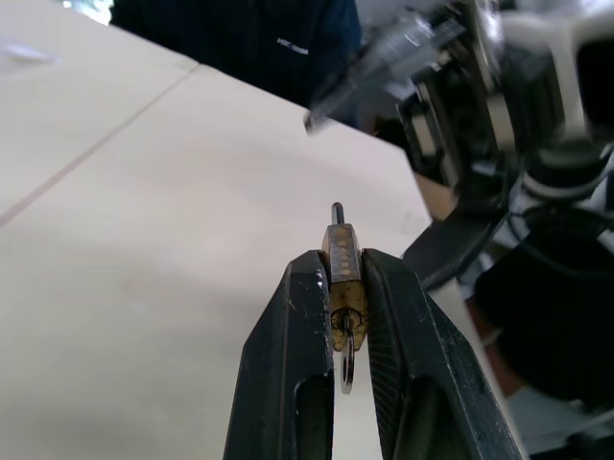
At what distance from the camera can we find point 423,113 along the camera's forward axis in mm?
162

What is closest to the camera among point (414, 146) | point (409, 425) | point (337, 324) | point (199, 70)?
point (409, 425)

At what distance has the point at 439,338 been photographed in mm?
64

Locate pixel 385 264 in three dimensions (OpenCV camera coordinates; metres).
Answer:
(0.017, 0.007, 0.085)

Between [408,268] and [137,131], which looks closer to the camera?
[408,268]

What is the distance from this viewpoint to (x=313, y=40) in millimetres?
716

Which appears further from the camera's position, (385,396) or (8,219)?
(8,219)

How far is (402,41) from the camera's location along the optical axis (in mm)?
123

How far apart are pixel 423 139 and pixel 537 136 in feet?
0.145

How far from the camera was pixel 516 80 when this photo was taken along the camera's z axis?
133 mm

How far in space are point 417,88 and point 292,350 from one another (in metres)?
0.130

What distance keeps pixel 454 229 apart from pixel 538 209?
0.168 metres

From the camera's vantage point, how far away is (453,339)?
0.212 feet

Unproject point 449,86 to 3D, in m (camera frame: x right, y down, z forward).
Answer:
(0.057, -0.059, 0.151)

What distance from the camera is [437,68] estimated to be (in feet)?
0.485

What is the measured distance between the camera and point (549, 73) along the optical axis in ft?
0.452

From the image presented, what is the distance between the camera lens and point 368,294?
0.280ft

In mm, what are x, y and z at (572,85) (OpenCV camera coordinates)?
(98, -54, 138)

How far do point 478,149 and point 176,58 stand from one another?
0.566 meters

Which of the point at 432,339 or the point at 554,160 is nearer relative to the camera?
the point at 432,339

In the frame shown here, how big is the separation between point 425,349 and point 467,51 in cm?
11.5

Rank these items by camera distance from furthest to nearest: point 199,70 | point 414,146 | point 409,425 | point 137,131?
1. point 199,70
2. point 137,131
3. point 414,146
4. point 409,425
